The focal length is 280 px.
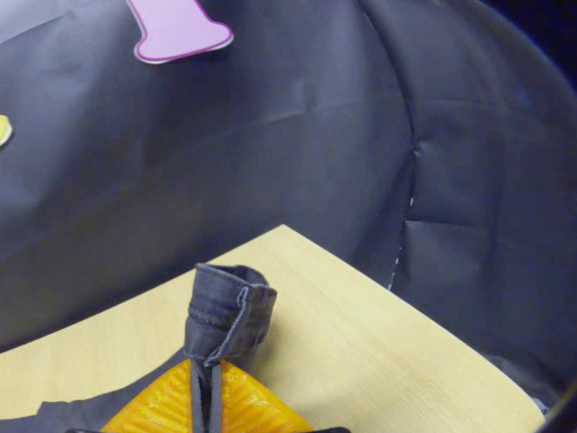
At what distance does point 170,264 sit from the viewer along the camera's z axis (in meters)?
0.429

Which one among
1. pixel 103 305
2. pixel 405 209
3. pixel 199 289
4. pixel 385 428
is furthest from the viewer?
pixel 405 209

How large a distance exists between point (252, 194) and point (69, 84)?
354mm

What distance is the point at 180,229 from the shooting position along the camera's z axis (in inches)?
16.48

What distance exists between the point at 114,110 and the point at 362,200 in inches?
19.46

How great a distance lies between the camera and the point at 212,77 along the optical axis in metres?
0.359

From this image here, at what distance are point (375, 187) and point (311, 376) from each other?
468mm

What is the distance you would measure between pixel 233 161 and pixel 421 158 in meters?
0.467

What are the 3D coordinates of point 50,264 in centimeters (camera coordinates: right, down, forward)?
(-35.1, 7.3, 29.4)

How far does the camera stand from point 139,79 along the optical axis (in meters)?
0.293

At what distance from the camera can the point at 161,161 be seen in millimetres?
358

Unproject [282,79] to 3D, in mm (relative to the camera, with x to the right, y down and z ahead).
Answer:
(9, -268, 427)

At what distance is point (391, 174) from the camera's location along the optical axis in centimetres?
60.1

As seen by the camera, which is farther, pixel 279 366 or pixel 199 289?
pixel 279 366

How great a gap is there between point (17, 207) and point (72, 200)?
8.6 centimetres

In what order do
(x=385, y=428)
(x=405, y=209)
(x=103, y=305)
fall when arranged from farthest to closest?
(x=405, y=209), (x=103, y=305), (x=385, y=428)

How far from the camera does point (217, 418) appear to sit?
0.071 m

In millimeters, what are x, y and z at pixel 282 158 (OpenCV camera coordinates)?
(-6, -116, 482)

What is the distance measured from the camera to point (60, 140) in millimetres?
254

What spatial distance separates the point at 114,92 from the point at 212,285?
328 mm

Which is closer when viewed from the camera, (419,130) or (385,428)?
(385,428)

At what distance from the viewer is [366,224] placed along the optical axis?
1.996 feet

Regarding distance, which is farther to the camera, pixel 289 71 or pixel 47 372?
pixel 289 71
